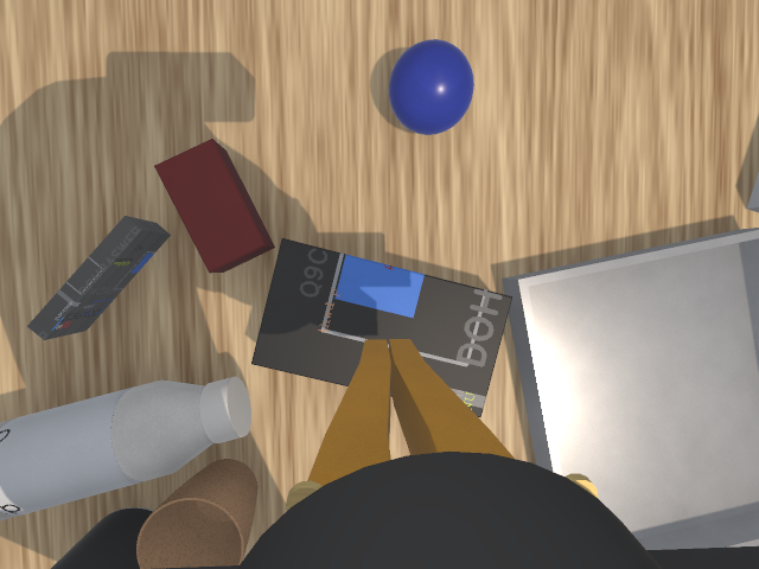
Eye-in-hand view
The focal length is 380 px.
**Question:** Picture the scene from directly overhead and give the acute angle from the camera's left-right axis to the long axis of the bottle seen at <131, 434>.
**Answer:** 14 degrees.

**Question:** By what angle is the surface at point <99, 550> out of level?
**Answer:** 90 degrees.

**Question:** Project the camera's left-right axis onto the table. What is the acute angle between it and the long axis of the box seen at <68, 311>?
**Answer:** 49 degrees.

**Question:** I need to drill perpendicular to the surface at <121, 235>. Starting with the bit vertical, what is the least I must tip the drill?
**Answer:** 0 degrees.

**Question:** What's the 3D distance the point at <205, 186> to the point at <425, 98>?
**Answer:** 11.4 centimetres.

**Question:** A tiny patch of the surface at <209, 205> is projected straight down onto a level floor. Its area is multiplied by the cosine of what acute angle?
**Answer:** 0 degrees.

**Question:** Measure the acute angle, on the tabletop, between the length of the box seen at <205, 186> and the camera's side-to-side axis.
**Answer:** 64 degrees.

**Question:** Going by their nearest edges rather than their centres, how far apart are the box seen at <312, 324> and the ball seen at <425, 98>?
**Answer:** 7.0 centimetres.

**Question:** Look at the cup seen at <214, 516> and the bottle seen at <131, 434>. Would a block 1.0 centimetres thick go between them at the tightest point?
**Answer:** No.

